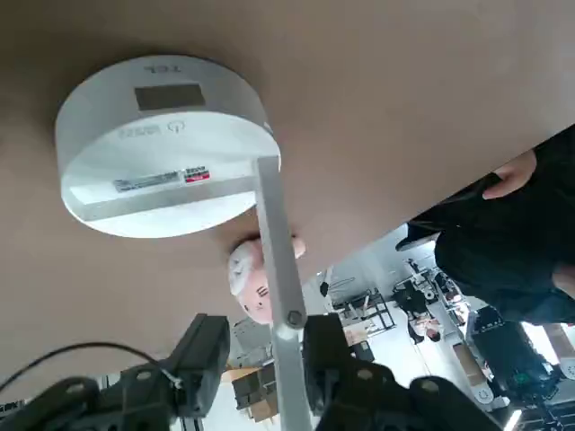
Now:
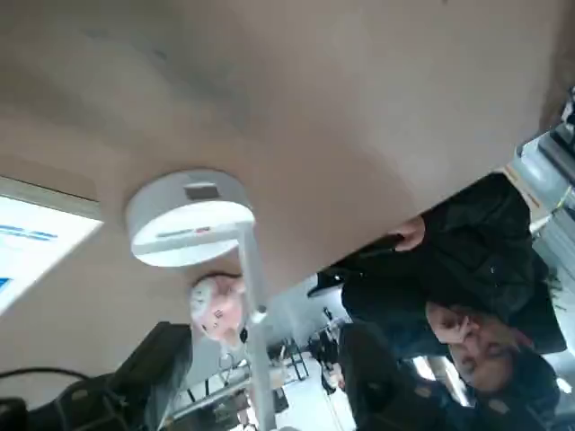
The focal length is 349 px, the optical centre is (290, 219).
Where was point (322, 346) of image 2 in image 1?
[409, 295]
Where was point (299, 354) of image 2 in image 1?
[384, 303]
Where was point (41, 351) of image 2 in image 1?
[79, 328]
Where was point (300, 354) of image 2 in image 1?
[385, 303]
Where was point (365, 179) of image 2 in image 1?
[482, 69]
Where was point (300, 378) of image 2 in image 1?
[386, 327]
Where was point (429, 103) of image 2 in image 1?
out of view
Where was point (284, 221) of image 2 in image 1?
[344, 156]
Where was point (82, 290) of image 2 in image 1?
[78, 268]
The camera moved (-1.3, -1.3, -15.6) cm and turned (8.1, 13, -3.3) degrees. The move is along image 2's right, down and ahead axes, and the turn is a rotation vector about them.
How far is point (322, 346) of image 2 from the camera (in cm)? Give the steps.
Match in image 1: (409, 295)
Lens distortion: small
Corrected for the turn = (409, 295) rotated by (-8.1, -13, 3.3) degrees = (323, 348)
Shift in y = 348 - 346 = 2 px, too small to triangulate
Depth ~ 583.1 cm
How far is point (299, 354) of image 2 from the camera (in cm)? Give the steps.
Match in image 1: (384, 303)
Lens distortion: small
Corrected for the turn = (384, 303) rotated by (-8.1, -13, 3.3) degrees = (298, 357)
Shift in y = 357 - 354 = 3 px, too small to triangulate
Depth ~ 590.0 cm
